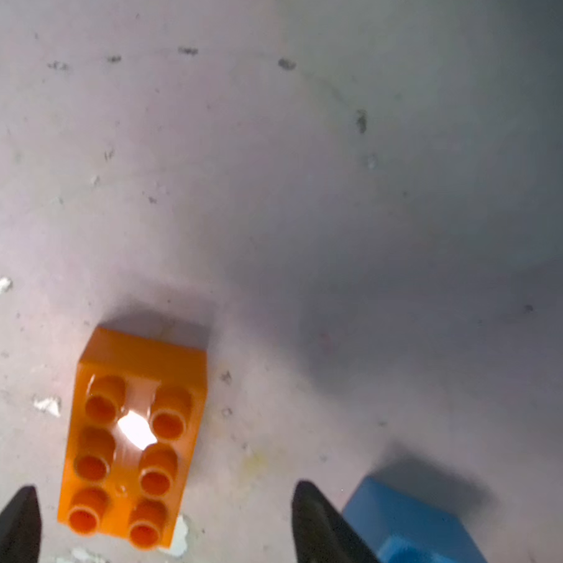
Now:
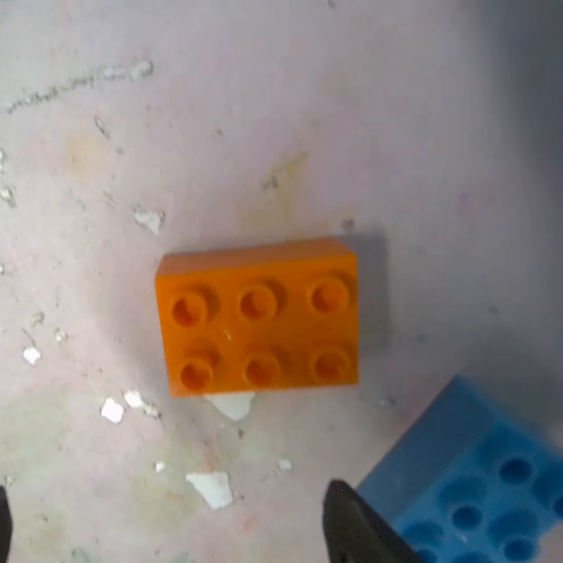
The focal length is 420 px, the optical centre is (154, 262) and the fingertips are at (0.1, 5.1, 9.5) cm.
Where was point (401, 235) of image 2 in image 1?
[276, 377]
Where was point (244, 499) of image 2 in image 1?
out of view
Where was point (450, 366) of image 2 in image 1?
[356, 479]
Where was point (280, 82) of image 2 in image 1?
[128, 272]
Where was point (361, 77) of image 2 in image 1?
[198, 254]
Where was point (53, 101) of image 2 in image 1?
out of view
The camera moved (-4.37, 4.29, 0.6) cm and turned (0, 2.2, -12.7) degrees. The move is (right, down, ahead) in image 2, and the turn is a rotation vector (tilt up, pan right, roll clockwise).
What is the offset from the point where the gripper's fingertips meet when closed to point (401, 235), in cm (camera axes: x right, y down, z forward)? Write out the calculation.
In image 1: (276, 377)
Lens distortion: small
With the camera's turn undone = (276, 377) rotated by (0, -2.2, 12.7) degrees = (231, 398)
Parallax in x = 231 - 401 = -170 px
Pixels from centre = 231 - 154 = 77 px
Depth = (focal length * move right - pixels from centre * move ahead) / parallax = (420 * (-4.37) - 77 * 0.6) / (-170) = (-1835.4 - 46.2) / (-170) = -1881.6 / (-170) = 11.1 cm
Right of the camera = (x - centre x) * depth / focal length = (401 - 154) * 11.1 / 420 = 6.5 cm
Down from the camera = (y - centre y) * depth / focal length = (235 - 262) * 11.1 / 420 = -0.7 cm
From the fingertips = (right, down, depth) - fingertips = (6.5, -0.7, 11.1) - (0.1, 5.1, 9.5) = (6.4, -5.8, 1.6) cm
Between the fingers? no
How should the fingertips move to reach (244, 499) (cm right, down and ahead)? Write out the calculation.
In image 1: out of view, so can't triangulate
Depth: about 14.0 cm
Right of the camera: about 3.0 cm
Down from the camera: about 7.4 cm
From the fingertips = (right, down, depth) - fingertips = (3.0, 7.4, 14.0) - (0.1, 5.1, 9.5) = (2.9, 2.3, 4.5) cm
Between the fingers? no
